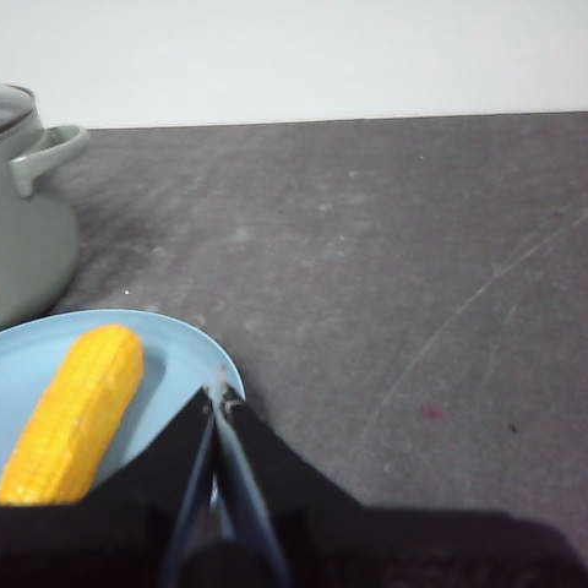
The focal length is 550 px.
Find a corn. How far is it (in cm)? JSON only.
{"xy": [50, 468], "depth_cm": 23.9}
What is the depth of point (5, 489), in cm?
23.5
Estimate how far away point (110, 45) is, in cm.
77.8
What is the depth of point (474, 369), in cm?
31.1
